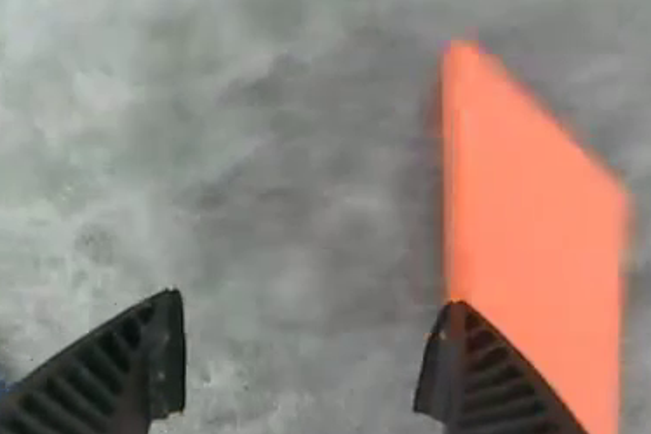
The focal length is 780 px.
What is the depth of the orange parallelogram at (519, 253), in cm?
12.6
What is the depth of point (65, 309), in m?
0.131
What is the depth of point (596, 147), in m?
0.123
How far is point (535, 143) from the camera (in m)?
0.120
